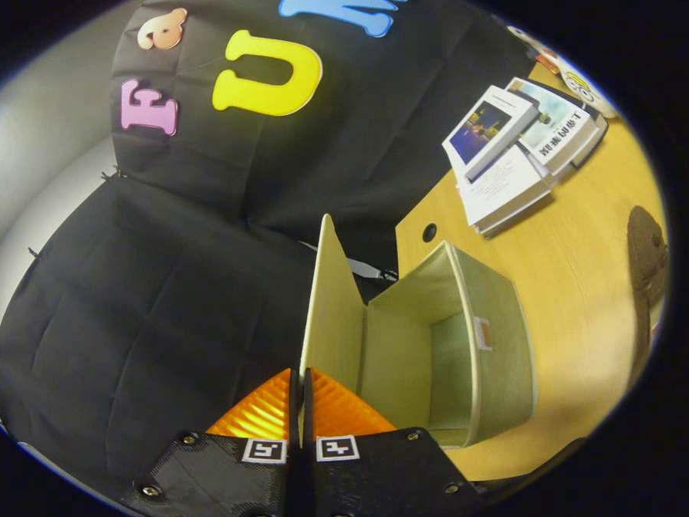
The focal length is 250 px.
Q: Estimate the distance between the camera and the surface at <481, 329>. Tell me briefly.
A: 8.5 inches from the camera.
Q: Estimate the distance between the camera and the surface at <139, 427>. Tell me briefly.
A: 15.3 inches from the camera.
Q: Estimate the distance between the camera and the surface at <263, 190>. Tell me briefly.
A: 34.7 inches from the camera.
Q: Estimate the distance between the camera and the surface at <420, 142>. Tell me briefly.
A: 25.3 inches from the camera.
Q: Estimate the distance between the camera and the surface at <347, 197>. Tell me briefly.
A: 33.6 inches from the camera.
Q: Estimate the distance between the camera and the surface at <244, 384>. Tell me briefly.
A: 25.9 inches from the camera.
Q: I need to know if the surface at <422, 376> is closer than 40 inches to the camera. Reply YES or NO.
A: YES
